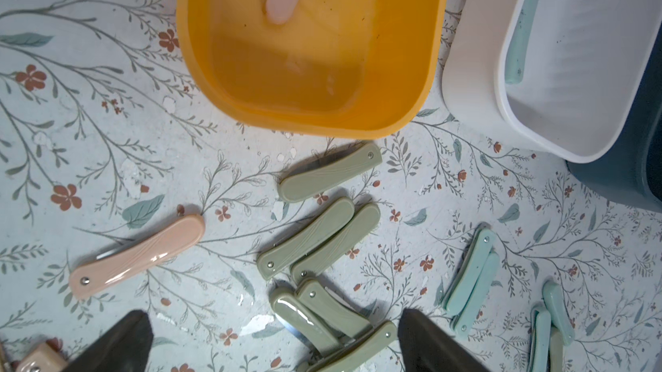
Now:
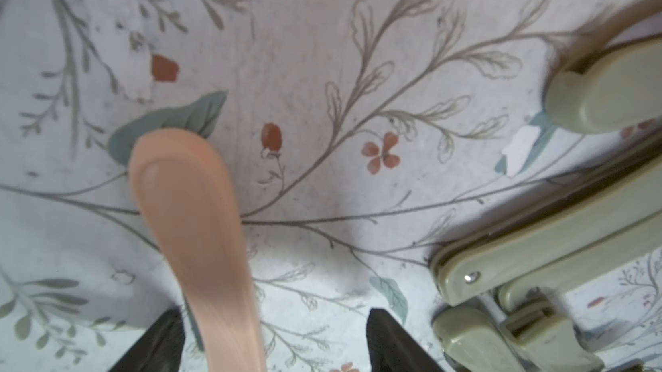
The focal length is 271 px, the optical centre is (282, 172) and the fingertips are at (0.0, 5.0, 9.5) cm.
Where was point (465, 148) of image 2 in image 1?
[255, 210]
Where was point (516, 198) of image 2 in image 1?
[285, 230]
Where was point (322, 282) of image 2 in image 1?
[207, 273]
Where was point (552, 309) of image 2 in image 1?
[312, 279]
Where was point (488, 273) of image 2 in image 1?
[276, 262]
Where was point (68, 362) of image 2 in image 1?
[82, 323]
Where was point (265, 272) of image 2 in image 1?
[181, 268]
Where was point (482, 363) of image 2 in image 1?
[296, 319]
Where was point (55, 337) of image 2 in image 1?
[81, 305]
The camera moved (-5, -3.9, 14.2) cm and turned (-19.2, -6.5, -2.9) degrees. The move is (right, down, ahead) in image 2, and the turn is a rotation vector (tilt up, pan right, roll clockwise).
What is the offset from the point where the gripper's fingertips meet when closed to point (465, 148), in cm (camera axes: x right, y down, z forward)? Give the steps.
Same point in image 1: (255, 210)
Lens distortion: small
Without the rotation = (255, 210) rotated by (19.2, 6.5, 2.9) degrees = (286, 118)
Parallax in x = 286 - 465 = -179 px
Pixels from centre = 286 - 282 = 4 px
Depth = (focal length * move right - pixels from centre * move ahead) / parallax = (271 * (-5) - 4 * 14.2) / (-179) = (-1355 - 56.8) / (-179) = -1411.8 / (-179) = 7.9 cm
Right of the camera = (x - centre x) * depth / focal length = (465 - 282) * 7.9 / 271 = 5.3 cm
Down from the camera = (y - centre y) * depth / focal length = (148 - 172) * 7.9 / 271 = -0.7 cm
From the fingertips = (right, down, depth) - fingertips = (5.3, -0.7, 7.9) - (0.0, 5.0, 9.5) = (5.3, -5.7, -1.6) cm
Between the fingers? no
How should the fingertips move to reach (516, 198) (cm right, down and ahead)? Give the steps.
Same point in image 1: (285, 230)
Lens distortion: small
Without the rotation = (285, 230) rotated by (19.2, 6.5, 2.9) degrees = (315, 139)
Parallax in x = 315 - 516 = -201 px
Pixels from centre = 315 - 282 = 33 px
Depth = (focal length * move right - pixels from centre * move ahead) / parallax = (271 * (-5) - 33 * 14.2) / (-201) = (-1355 - 468.6) / (-201) = -1823.6 / (-201) = 9.1 cm
Right of the camera = (x - centre x) * depth / focal length = (516 - 282) * 9.1 / 271 = 7.9 cm
Down from the camera = (y - centre y) * depth / focal length = (198 - 172) * 9.1 / 271 = 0.9 cm
From the fingertips = (right, down, depth) - fingertips = (7.9, 0.9, 9.1) - (0.0, 5.0, 9.5) = (7.9, -4.1, -0.4) cm
Between the fingers? no
